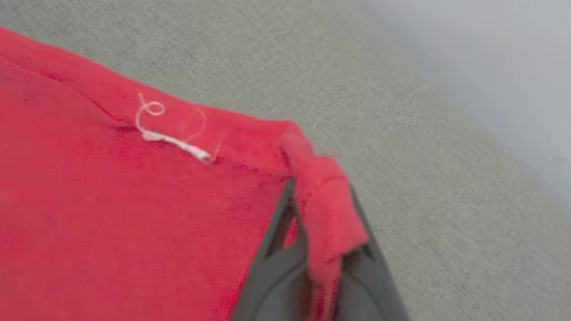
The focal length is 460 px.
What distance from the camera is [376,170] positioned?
1.089 feet

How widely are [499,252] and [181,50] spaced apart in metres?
0.278

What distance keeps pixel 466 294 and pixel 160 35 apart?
28.4 cm

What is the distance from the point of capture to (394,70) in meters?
0.393

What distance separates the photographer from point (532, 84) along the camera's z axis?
467mm

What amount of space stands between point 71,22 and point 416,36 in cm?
37.3

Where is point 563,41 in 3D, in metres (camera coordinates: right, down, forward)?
(0.265, -0.115, 0.419)

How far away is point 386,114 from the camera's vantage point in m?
0.362

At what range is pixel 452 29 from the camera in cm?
49.4

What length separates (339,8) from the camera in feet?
1.352

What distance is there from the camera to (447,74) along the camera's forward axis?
534 mm

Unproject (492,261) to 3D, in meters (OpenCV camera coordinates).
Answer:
(0.152, 0.074, 0.326)

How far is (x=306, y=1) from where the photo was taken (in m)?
0.399

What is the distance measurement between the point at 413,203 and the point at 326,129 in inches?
3.27

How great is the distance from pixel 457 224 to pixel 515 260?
5.4 centimetres

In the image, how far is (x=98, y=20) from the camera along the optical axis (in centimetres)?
32.8

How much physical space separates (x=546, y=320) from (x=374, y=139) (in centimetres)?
18.2

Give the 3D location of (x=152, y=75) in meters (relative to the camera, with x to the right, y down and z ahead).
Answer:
(-0.091, -0.059, 0.320)
